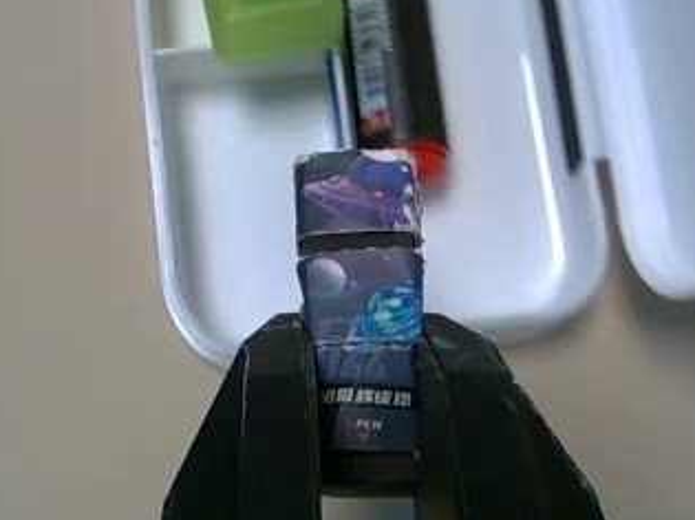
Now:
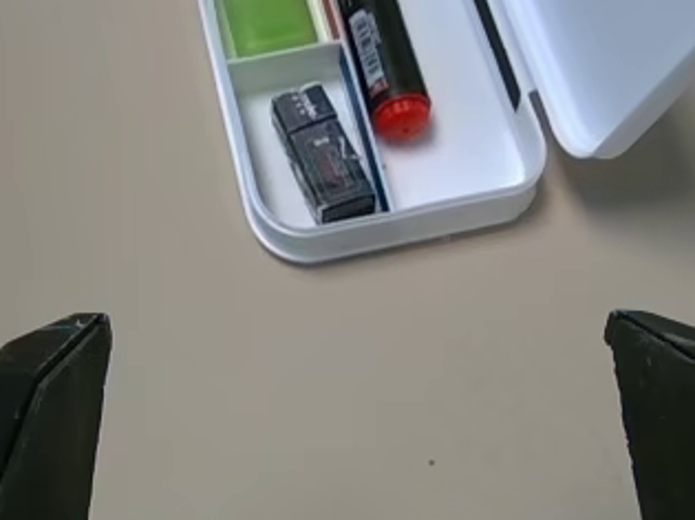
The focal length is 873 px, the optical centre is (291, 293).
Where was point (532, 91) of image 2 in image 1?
[602, 159]
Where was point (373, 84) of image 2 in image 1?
[370, 116]
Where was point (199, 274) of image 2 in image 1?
[84, 376]
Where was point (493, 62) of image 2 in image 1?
[549, 98]
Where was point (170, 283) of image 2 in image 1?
[42, 385]
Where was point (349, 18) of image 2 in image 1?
out of view
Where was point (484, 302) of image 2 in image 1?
hidden
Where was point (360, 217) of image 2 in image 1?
hidden
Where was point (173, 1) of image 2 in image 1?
out of view
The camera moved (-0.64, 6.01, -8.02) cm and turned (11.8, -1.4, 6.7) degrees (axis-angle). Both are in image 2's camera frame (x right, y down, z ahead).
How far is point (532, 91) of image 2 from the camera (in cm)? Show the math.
Same point in image 1: (602, 159)
Lens distortion: small
Without the rotation = (602, 159) rotated by (-11.8, 1.4, -6.7) degrees = (614, 303)
Shift in y = 303 - 91 = 212 px
Pixels from centre = 303 - 293 = 10 px
Depth = (focal length * move down - pixels from centre * move ahead) / shift = (873 * 6.01 - 10 * (-8.02)) / 212 = (5246.73 - (-80.2)) / 212 = 5326.93 / 212 = 25.1 cm
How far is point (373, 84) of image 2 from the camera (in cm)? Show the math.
Same point in image 1: (370, 116)
Lens distortion: small
Without the rotation = (370, 116) rotated by (-11.8, 1.4, -6.7) degrees = (379, 289)
Shift in y = 289 - 84 = 205 px
Pixels from centre = 289 - 293 = -4 px
Depth = (focal length * move down - pixels from centre * move ahead) / shift = (873 * 6.01 - (-4) * (-8.02)) / 205 = (5246.73 - 32.08) / 205 = 5214.65 / 205 = 25.4 cm
